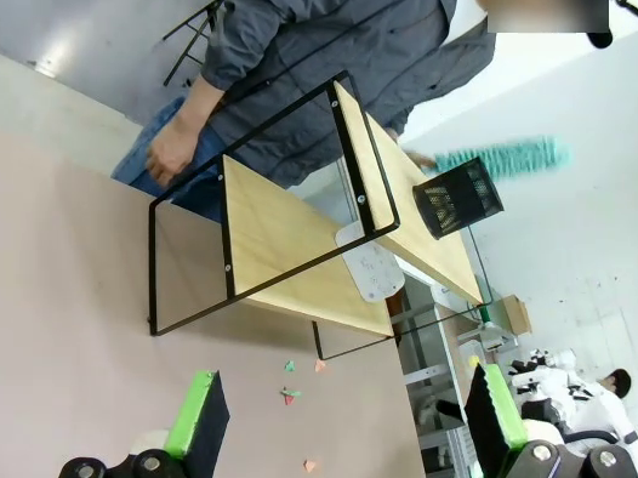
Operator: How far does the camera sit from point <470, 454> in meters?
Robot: 1.86 metres
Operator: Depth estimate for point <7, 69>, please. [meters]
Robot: 1.34 metres
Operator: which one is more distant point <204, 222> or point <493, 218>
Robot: point <493, 218>
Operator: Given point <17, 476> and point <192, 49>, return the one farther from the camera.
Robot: point <192, 49>
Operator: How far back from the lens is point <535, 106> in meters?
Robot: 2.28 metres
